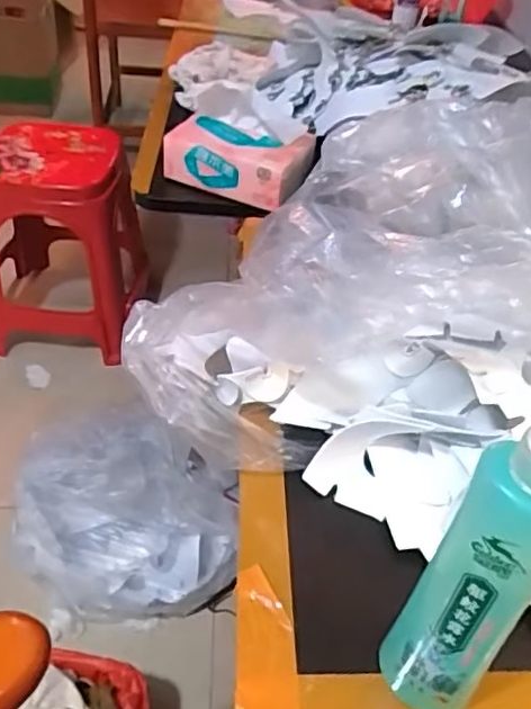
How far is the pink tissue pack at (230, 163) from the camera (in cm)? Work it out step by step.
Edges: (162, 147), (308, 171)
True size ≈ 15.5 cm
Size in pixels = √((308 − 162)² + (171 − 147)²) = 148 px
Focal length ≈ 660 px
Depth = focal length × true size / size in pixels = 660 × 15.5 / 148 = 69.1 cm
